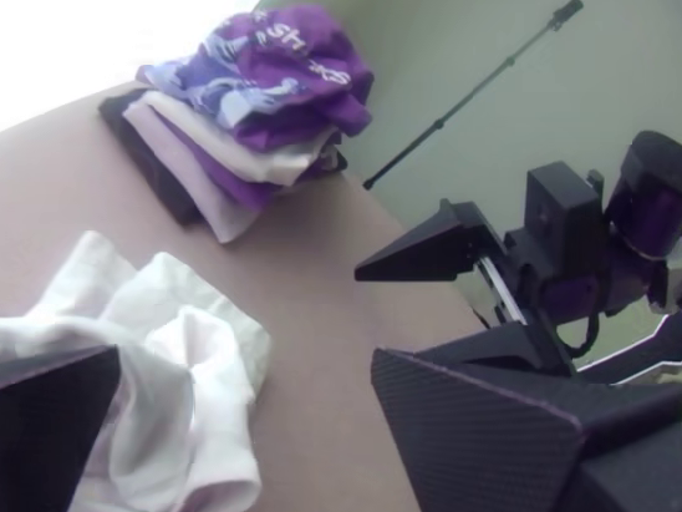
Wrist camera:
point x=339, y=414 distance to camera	43.6 cm
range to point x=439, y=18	144.0 cm
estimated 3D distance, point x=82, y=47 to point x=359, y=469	62.1 cm
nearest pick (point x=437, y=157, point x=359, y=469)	point x=359, y=469
